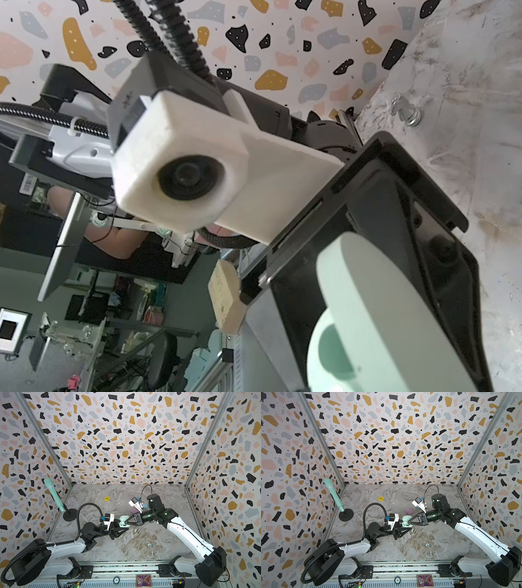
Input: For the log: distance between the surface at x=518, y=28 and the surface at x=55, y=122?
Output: 19.7 inches
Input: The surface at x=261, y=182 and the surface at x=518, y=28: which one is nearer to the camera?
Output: the surface at x=261, y=182
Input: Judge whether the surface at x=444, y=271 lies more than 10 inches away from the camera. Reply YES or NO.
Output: NO
